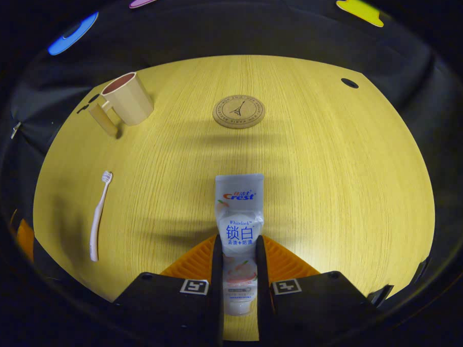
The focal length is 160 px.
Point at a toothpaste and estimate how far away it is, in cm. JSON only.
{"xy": [238, 188], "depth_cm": 13.5}
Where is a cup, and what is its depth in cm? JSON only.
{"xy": [125, 95], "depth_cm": 20.5}
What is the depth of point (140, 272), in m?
0.15
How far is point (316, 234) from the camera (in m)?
0.17
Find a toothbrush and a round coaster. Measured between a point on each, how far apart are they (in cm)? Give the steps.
Toothbrush: pixel (107, 175), depth ≈ 20.8 cm
Round coaster: pixel (238, 111), depth ≈ 26.4 cm
Offset across the image ≈ 25.1 cm
Depth offset = 26.4 - 20.8 = 5.6 cm
Total distance = sqrt(offset across the image^2 + depth offset^2) = sqrt(25.1^2 + 5.6^2) = 25.7 cm
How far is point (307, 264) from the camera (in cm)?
8.4
